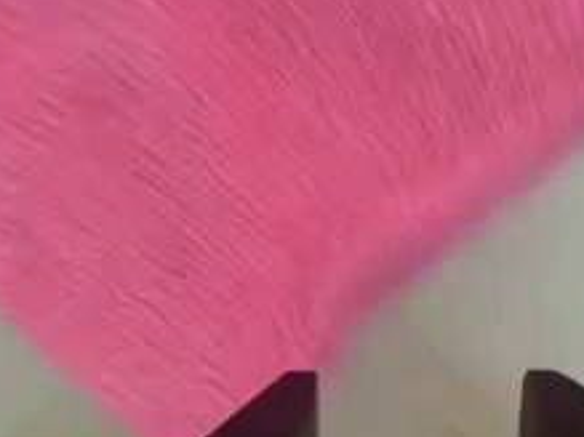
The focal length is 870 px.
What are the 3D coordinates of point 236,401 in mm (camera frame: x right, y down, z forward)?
(-12, 39, 184)

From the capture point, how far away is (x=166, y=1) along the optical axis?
0.16 m

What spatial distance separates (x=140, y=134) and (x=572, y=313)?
0.307 ft

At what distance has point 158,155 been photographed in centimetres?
17.0

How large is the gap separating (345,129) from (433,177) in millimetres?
19

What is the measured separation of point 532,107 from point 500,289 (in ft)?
0.12

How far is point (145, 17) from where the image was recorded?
0.16 meters

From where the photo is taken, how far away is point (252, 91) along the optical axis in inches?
6.46

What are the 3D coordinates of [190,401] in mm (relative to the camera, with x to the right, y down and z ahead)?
(-21, 39, 185)

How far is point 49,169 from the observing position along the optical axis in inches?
6.75

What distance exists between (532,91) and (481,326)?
0.05 metres

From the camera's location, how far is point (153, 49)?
164mm

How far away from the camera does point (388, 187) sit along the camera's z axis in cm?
16.8

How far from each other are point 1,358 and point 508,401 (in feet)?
0.35

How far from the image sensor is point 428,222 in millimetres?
170

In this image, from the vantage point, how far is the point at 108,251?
6.93 inches

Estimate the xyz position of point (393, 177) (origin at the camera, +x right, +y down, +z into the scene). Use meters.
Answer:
(0.020, -0.008, 0.167)

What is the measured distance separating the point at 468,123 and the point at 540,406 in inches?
3.07
